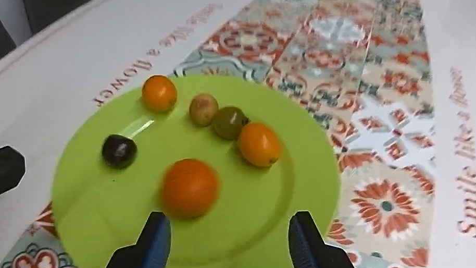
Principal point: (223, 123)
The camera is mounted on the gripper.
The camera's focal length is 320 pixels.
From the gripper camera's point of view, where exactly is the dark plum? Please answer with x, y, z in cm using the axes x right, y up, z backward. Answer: (-8.6, -1.4, -24.2)
